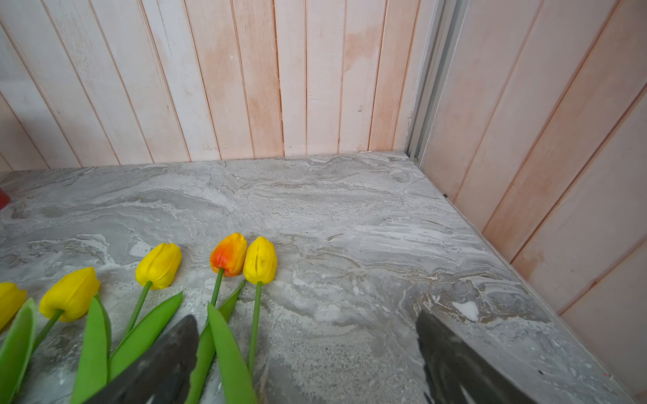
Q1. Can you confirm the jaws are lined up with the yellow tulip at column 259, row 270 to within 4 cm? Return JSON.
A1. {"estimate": false}

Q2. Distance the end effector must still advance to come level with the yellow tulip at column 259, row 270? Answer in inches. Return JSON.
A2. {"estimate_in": 4.2}

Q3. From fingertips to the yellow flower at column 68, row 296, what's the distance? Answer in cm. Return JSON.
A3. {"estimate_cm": 24.5}

